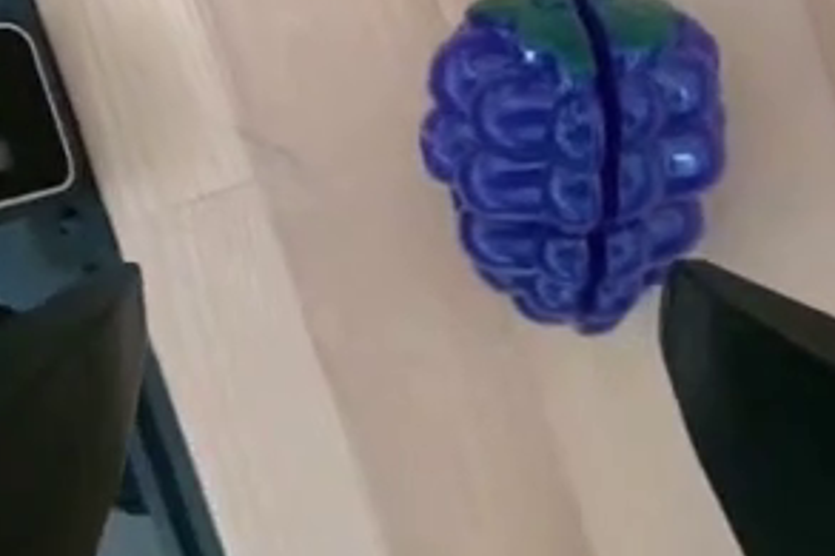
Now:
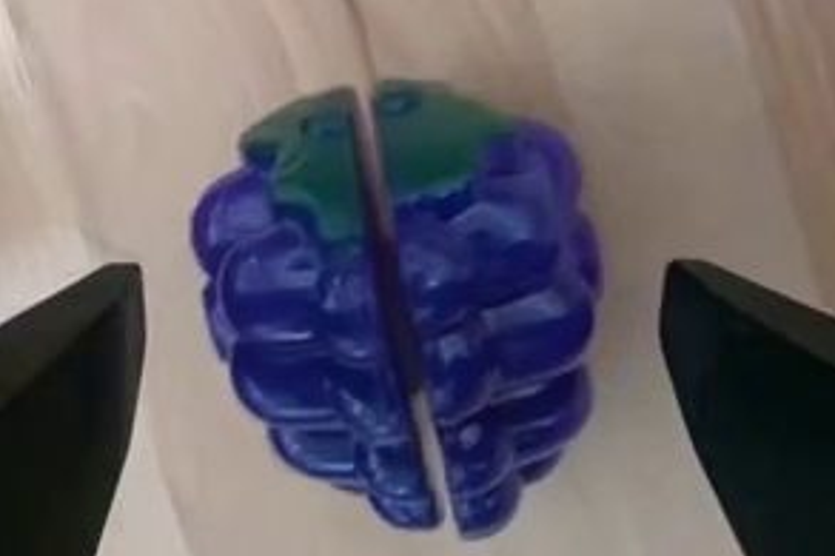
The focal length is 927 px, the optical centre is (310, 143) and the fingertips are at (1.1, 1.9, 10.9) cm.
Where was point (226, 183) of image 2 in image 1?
[461, 42]
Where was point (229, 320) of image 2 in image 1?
[474, 137]
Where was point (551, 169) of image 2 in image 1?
[701, 46]
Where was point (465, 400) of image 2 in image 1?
[638, 204]
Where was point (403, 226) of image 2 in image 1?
[620, 70]
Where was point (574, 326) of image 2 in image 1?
[707, 166]
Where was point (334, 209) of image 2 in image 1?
[569, 55]
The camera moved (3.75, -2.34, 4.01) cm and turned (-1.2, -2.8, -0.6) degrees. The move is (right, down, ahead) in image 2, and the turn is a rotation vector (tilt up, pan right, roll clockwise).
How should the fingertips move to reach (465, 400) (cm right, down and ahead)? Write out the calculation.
In image 1: (638, 204)
Lens distortion: small
Without the rotation = (638, 204) rotated by (1.2, 2.8, 0.6) degrees = (689, 189)
Disparity in x = 689 - 465 = 224 px
Pixels from centre = 689 - 310 = 379 px
Depth = (focal length * move right - pixels from centre * move ahead) / disparity = (927 * 3.75 - 379 * 4.01) / 224 = (3476.25 - 1519.79) / 224 = 1956.46 / 224 = 8.7 cm
Right of the camera = (x - centre x) * depth / focal length = (465 - 310) * 8.7 / 927 = 1.5 cm
Down from the camera = (y - centre y) * depth / focal length = (400 - 143) * 8.7 / 927 = 2.4 cm
Offset = (right, down, depth) - fingertips = (1.5, 2.4, 8.7) - (1.1, 1.9, 10.9) = (0.4, 0.5, -2.2) cm
Between the fingers? yes
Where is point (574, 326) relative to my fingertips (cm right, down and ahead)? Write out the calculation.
In image 1: (707, 166)
Lens distortion: small
Without the rotation = (707, 166) rotated by (1.2, 2.8, 0.6) degrees = (761, 151)
Disparity in x = 761 - 574 = 187 px
Pixels from centre = 761 - 310 = 451 px
Depth = (focal length * move right - pixels from centre * move ahead) / disparity = (927 * 3.75 - 451 * 4.01) / 187 = (3476.25 - 1808.51) / 187 = 1667.74 / 187 = 8.9 cm
Right of the camera = (x - centre x) * depth / focal length = (574 - 310) * 8.9 / 927 = 2.5 cm
Down from the camera = (y - centre y) * depth / focal length = (326 - 143) * 8.9 / 927 = 1.8 cm
Offset = (right, down, depth) - fingertips = (2.5, 1.8, 8.9) - (1.1, 1.9, 10.9) = (1.4, -0.1, -2.0) cm
Between the fingers? yes
